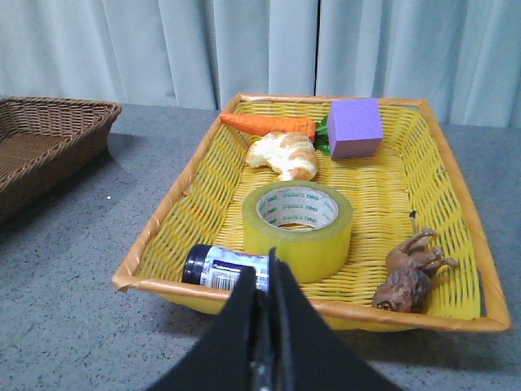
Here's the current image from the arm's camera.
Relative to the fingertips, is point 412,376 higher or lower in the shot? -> Point 412,376 is lower in the shot.
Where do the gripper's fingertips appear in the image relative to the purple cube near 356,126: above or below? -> The gripper's fingertips appear below the purple cube near 356,126 in the image.
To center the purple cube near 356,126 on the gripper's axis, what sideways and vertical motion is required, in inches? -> The in-plane displacement from the gripper axis to the purple cube near 356,126 amounts to 4.7 inches to the right and 1.5 inches down.
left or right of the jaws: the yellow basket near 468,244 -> Going by the photo, right.
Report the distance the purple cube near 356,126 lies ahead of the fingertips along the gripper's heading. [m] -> It's 0.414 meters.
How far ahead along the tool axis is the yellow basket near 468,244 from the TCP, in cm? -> The yellow basket near 468,244: 20.8 centimeters.
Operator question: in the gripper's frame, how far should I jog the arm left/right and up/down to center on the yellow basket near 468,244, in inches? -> It's 6.9 inches to the right and 3.8 inches down.
